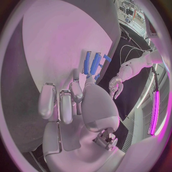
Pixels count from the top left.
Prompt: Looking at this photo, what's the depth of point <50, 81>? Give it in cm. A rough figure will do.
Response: roughly 8 cm

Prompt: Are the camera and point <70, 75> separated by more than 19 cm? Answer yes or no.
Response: no

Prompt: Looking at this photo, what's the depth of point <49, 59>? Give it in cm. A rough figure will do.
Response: roughly 6 cm

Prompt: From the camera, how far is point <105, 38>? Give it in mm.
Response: roughly 158 mm

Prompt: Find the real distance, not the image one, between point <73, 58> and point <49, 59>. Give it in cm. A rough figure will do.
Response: roughly 5 cm

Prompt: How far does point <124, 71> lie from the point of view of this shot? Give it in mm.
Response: roughly 306 mm

